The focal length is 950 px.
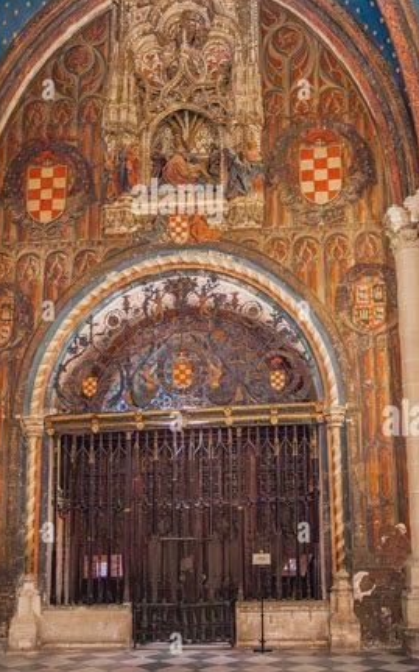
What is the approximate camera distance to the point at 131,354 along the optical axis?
12.8m

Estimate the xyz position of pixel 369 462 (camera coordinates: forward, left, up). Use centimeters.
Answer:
(1133, -187, -145)

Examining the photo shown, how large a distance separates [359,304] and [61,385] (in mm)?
3989

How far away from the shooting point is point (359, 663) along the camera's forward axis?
9.91m

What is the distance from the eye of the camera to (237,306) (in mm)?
12598

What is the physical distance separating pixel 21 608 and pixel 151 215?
500 centimetres

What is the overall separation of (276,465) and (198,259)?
274cm

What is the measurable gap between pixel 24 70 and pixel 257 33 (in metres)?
3.18

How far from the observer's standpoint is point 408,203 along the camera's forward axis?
1106cm

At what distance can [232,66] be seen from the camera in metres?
12.2

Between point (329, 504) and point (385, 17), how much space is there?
573cm

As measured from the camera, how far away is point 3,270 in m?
12.4

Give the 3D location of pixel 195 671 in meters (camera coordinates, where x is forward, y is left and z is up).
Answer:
(9.46, 0.14, -3.19)

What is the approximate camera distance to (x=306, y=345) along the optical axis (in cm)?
1186

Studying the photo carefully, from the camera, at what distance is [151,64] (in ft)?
41.2

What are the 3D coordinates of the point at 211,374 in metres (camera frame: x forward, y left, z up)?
(12.49, -0.02, -0.50)

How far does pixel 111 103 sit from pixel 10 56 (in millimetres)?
1486

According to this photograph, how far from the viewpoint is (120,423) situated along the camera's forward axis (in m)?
12.1
